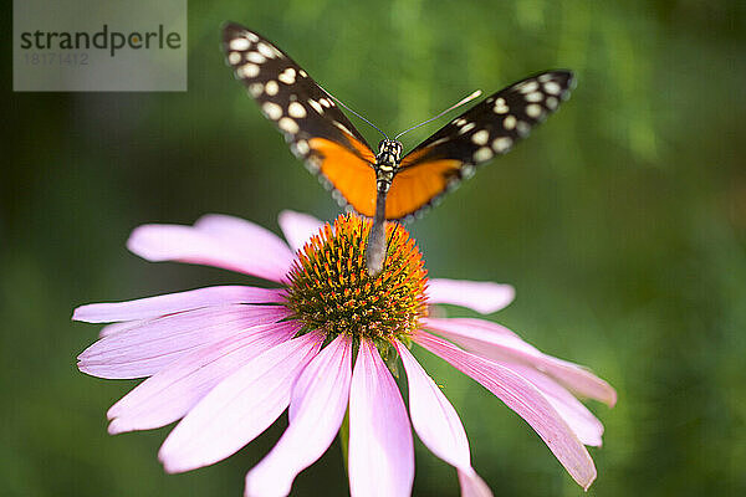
Prompt: What distance separates the pink petal near (174,303) from the camera? Use millimeters. Format: JSON
Response: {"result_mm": 236}

Prompt: Check whether the flower disc floret measures more than 10mm from side to side. Format: JSON
Response: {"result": true}

Prompt: What is the real-world size of the pink petal near (174,303) at its longest? Use millimeters. Format: JSON
Response: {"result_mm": 46}

Prompt: what is distance of the flower disc floret to the camera
Use millimeters. Format: JSON
Response: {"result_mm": 241}

